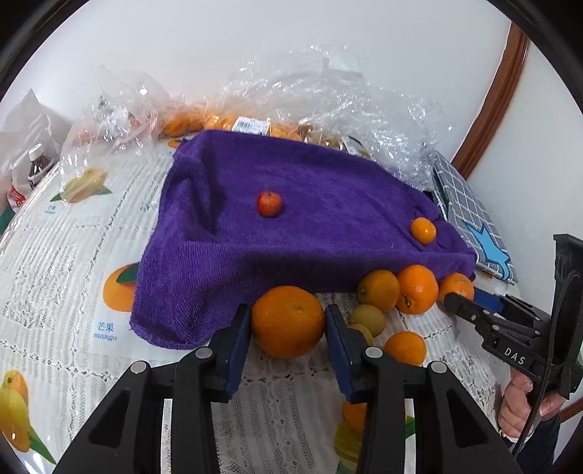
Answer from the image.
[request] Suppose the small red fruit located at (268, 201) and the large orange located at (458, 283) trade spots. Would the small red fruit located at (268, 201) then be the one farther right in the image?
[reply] yes
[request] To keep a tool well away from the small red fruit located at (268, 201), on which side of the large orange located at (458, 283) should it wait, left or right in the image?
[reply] right
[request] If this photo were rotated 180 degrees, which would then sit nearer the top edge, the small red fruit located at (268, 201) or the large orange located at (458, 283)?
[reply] the large orange
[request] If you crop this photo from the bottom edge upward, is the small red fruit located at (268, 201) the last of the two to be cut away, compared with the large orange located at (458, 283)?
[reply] yes
